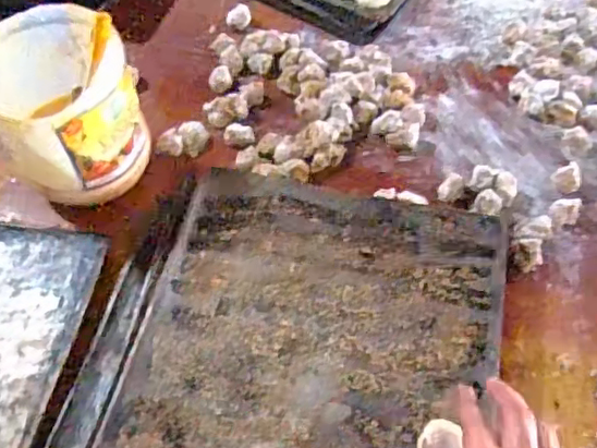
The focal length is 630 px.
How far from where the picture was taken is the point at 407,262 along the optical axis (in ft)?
2.098

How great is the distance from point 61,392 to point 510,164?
555 mm

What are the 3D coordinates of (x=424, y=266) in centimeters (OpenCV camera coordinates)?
(12.7, 4.3, 63.7)

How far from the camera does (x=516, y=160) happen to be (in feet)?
2.492

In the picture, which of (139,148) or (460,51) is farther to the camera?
(460,51)

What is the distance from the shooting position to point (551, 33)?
2.839 feet

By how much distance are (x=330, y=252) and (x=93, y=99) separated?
27.7 cm

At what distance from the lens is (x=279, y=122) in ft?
2.611

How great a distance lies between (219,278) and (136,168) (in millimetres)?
195

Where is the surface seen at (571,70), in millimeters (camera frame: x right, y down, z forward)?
(365, -206, 831)

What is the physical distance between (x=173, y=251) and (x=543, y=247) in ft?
1.289

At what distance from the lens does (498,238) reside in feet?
2.151

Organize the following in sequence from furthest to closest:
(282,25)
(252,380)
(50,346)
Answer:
1. (282,25)
2. (50,346)
3. (252,380)

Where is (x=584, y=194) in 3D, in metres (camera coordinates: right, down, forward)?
(0.336, -0.035, 0.732)

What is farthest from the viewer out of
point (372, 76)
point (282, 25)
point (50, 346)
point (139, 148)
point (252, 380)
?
point (282, 25)

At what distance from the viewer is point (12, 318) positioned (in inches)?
25.63

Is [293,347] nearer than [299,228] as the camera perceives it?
Yes

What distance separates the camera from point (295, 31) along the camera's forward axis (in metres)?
0.891

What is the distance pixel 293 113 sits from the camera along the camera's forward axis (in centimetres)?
80.0

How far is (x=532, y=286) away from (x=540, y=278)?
16mm

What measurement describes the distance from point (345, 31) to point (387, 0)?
0.257 ft

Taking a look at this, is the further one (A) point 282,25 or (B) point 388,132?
(A) point 282,25

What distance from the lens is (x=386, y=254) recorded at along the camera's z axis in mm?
645
